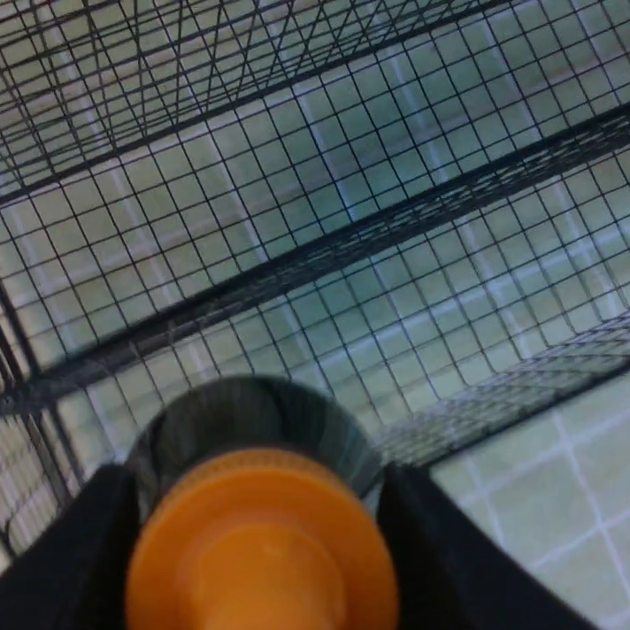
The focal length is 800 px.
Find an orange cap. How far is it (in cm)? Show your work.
Pixel: (262, 558)
Edge pixels: (137, 543), (384, 543)
Apparent size = 384 - 137 = 247 px
Real size ~ 2.8 cm
Distance = focal length * real size / apparent size = 800 * 2.8 / 247 = 9.1 cm
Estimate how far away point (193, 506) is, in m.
0.089
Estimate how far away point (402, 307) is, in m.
0.365
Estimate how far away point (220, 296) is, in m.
0.230
